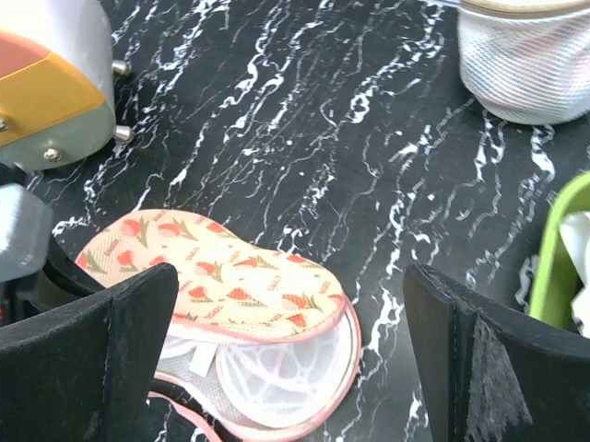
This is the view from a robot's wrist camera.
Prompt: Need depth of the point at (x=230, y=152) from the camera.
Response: Approx. 528 mm

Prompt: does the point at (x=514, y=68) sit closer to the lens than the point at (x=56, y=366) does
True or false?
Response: False

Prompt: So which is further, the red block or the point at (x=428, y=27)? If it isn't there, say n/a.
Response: n/a

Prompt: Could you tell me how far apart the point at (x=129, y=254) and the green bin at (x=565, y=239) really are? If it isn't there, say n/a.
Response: Approx. 438 mm

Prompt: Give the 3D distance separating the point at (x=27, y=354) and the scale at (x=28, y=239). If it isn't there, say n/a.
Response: n/a

